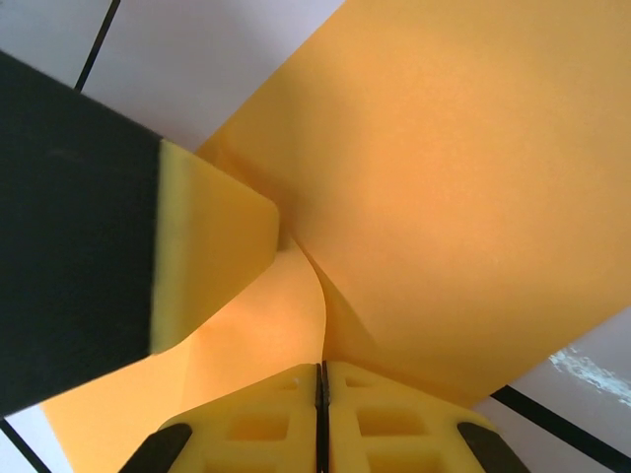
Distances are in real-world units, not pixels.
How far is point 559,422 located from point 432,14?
95 millimetres

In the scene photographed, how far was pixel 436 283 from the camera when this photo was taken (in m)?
0.088

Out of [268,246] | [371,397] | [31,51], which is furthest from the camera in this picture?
[31,51]

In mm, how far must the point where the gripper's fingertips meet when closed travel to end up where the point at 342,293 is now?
22

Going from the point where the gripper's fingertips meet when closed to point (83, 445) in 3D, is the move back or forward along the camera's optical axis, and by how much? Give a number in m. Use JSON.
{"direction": "forward", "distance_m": 0.028}

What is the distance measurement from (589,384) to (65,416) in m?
0.146

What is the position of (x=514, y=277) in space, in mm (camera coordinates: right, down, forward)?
(42, 8, 83)

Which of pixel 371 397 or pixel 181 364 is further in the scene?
pixel 181 364

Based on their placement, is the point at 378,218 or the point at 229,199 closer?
the point at 229,199

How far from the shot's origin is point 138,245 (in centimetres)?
6.0

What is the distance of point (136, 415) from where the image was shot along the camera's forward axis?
114 millimetres

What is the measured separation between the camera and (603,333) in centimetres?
7.6

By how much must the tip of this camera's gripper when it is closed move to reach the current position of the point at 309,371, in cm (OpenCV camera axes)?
(-0.3, -0.6, -1.0)

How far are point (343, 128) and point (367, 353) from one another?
0.183 feet

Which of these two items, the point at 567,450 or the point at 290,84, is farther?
the point at 290,84

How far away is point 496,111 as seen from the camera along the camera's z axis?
86mm

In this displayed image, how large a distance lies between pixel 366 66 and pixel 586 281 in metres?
0.070

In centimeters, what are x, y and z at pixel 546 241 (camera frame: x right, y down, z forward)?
(4.8, 0.0, 8.1)

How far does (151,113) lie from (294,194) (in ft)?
0.188

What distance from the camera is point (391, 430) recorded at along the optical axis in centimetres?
7.1

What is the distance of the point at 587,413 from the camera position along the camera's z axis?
7.6 centimetres

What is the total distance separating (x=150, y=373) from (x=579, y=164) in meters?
0.122

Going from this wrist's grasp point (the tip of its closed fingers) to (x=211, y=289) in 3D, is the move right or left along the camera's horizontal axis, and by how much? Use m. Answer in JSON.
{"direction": "left", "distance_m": 0.021}

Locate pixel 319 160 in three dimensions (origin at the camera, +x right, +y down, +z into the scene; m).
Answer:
(0.001, -0.021, 0.100)

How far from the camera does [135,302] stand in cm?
6.1

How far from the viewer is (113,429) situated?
11.7cm

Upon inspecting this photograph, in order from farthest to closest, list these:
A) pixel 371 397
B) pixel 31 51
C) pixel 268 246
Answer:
pixel 31 51
pixel 268 246
pixel 371 397
